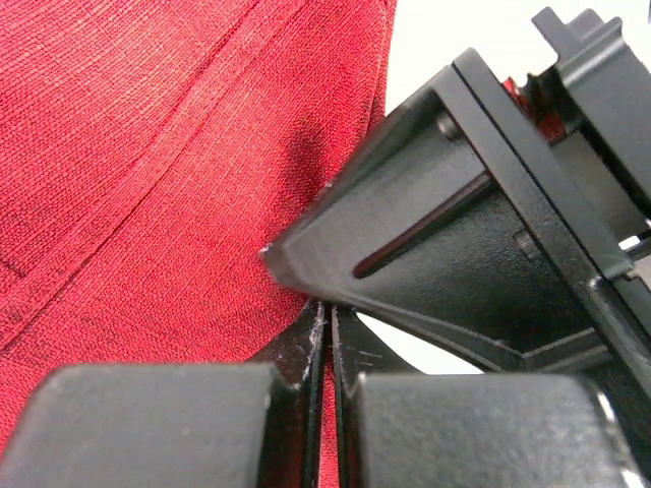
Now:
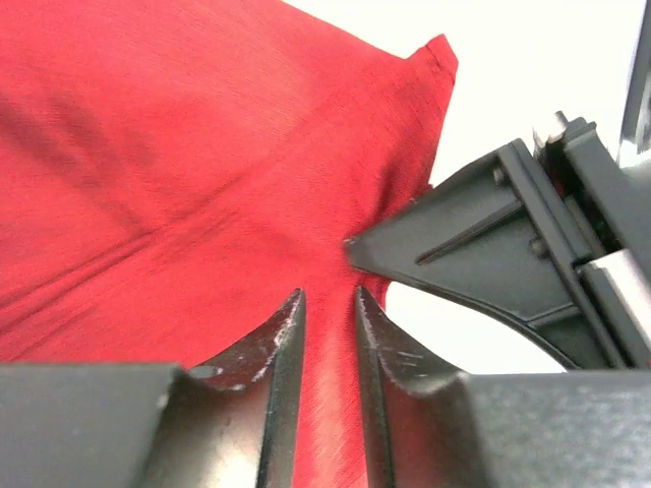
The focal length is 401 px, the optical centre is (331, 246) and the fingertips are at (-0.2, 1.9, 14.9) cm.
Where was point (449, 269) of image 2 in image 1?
[402, 283]
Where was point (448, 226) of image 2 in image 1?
[389, 216]
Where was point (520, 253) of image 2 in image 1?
[503, 252]
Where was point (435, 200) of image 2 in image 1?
[363, 178]
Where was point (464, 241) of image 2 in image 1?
[417, 238]
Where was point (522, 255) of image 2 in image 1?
[507, 255]
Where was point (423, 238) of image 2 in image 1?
[357, 237]
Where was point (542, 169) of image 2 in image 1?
[522, 109]
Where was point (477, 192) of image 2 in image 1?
[422, 158]
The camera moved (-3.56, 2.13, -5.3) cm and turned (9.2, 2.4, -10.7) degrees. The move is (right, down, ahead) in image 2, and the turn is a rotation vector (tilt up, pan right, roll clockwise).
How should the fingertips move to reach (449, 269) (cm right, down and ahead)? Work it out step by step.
Same point in image 1: (402, 283)
Lens distortion: small
Corrected for the turn = (402, 283) rotated by (-9.2, -2.4, 10.7) degrees = (372, 360)
Shift in y = 360 − 269 = 91 px
Pixels from centre = 360 − 246 = 114 px
Depth = (focal length × move down − pixels from centre × move ahead) / shift = (401 × 2.13 − 114 × (-5.3)) / 91 = (854.13 − (-604.2)) / 91 = 1458.33 / 91 = 16.0 cm
Right of the camera = (x − centre x) × depth / focal length = (449 − 331) × 16.0 / 401 = 4.7 cm
Down from the camera = (y − centre y) × depth / focal length = (269 − 246) × 16.0 / 401 = 0.9 cm
Offset = (right, down, depth) − fingertips = (4.7, 0.9, 16.0) − (-0.2, 1.9, 14.9) = (4.9, -1.0, 1.1) cm
Between the fingers? maybe
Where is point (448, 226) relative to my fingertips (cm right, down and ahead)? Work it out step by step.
Same point in image 1: (389, 216)
Lens distortion: small
Corrected for the turn = (389, 216) rotated by (-9.2, -2.4, 10.7) degrees = (371, 290)
Shift in x = 371 − 448 = -77 px
Pixels from centre = 371 − 331 = 40 px
Depth = (focal length × move right − pixels from centre × move ahead) / shift = (401 × (-3.56) − 40 × (-5.3)) / (-77) = (-1427.56 − (-212)) / (-77) = -1215.56 / (-77) = 15.8 cm
Right of the camera = (x − centre x) × depth / focal length = (448 − 331) × 15.8 / 401 = 4.6 cm
Down from the camera = (y − centre y) × depth / focal length = (226 − 246) × 15.8 / 401 = -0.8 cm
Offset = (right, down, depth) − fingertips = (4.6, -0.8, 15.8) − (-0.2, 1.9, 14.9) = (4.8, -2.7, 0.9) cm
Between the fingers? no
